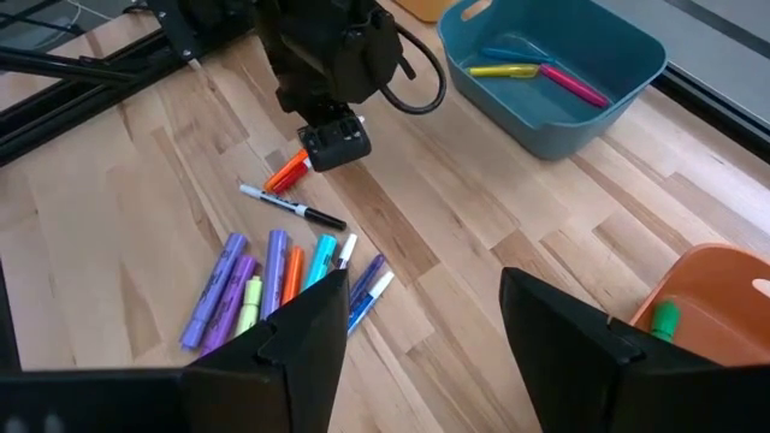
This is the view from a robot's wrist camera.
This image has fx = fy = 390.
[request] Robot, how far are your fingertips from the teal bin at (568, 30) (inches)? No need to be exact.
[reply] 18 inches.
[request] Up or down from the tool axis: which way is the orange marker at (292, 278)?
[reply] Down.
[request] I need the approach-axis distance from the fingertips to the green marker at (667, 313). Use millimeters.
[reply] 178 millimeters.
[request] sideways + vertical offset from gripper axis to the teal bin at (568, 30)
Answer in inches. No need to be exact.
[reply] Right 7 inches / up 4 inches.
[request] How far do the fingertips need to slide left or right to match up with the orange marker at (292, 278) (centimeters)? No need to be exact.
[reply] Left 11 centimeters.
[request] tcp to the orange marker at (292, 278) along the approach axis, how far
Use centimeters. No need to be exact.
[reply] 24 centimeters.
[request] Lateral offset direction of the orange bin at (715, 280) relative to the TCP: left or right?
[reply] Right.
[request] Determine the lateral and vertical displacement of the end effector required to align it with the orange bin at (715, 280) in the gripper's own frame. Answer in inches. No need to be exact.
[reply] Right 10 inches / down 4 inches.
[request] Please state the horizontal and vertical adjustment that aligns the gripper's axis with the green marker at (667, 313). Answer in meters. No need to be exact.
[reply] Right 0.22 meters / down 0.13 meters.
